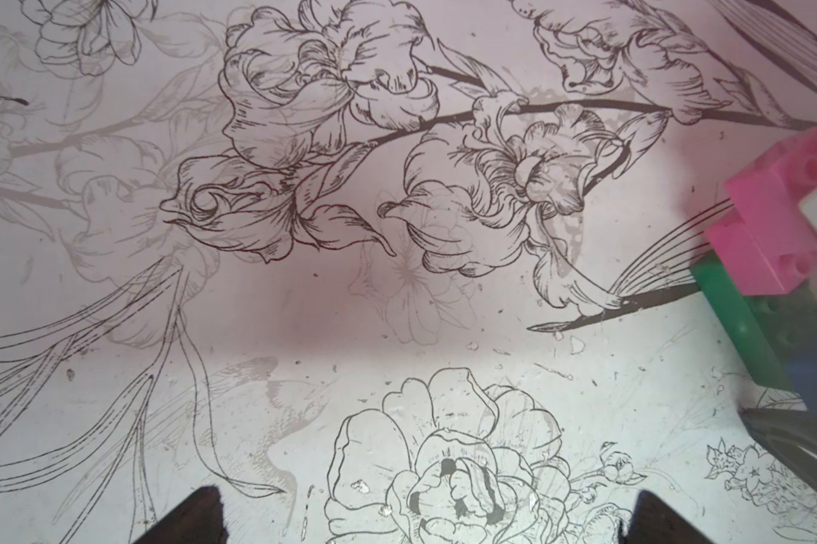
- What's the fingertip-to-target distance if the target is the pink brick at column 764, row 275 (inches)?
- 5.8 in
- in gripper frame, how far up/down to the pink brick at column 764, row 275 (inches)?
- up: 0.8 in
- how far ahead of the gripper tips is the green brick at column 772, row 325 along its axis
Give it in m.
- 0.081 m
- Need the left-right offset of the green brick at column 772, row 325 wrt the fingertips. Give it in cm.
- right: 14.4 cm
